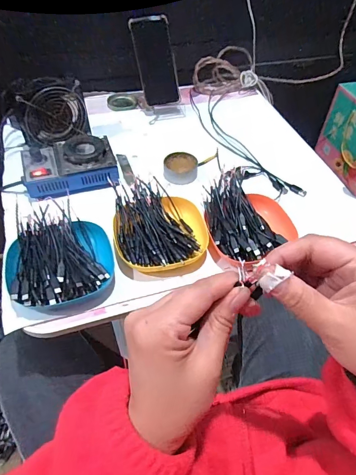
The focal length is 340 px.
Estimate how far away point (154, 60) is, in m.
0.728
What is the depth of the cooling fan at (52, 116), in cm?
63.1
